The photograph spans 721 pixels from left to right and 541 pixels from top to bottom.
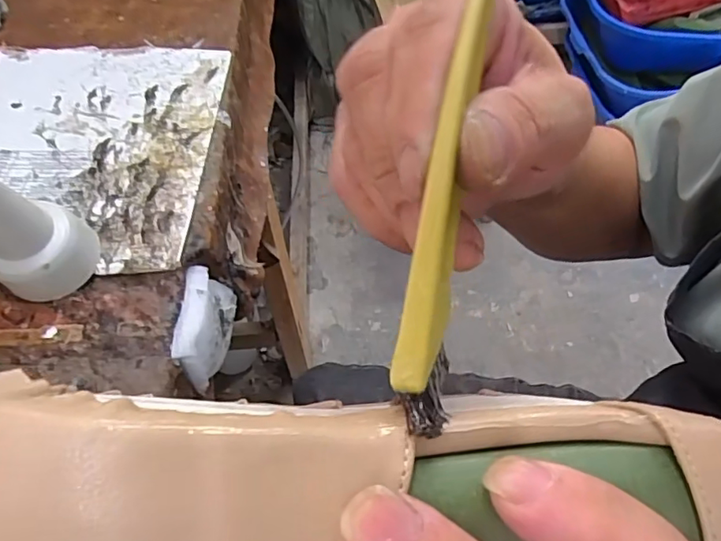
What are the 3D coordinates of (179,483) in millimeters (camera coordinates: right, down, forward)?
(-30, 36, 97)

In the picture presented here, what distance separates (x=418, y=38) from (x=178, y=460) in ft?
0.351

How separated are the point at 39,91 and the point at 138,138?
0.413ft

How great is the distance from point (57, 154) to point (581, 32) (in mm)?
1225

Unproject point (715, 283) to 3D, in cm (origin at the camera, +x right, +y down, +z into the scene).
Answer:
(17.6, 0.7, 26.3)

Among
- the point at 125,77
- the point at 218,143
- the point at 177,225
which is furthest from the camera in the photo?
the point at 125,77

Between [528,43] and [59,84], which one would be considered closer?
[528,43]

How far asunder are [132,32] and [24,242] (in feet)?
1.136

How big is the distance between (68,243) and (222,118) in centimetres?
20.0

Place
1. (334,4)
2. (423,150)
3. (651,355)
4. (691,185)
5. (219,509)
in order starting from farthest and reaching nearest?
(334,4) → (651,355) → (691,185) → (423,150) → (219,509)

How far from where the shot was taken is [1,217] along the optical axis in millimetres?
388

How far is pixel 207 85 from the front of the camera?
0.588 meters

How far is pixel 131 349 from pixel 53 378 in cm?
5.3

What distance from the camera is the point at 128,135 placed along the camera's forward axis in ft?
1.796

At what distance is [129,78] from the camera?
598mm

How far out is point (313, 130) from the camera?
1.543 metres

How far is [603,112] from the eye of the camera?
4.419ft

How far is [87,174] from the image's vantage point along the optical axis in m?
0.518

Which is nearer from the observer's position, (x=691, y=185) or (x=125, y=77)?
(x=691, y=185)

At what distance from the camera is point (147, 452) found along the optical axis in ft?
0.317

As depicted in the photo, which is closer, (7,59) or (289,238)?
(7,59)

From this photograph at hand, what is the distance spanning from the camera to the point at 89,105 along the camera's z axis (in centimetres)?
57.6

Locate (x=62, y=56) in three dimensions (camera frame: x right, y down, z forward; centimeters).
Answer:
(-30.3, -21.9, 61.9)
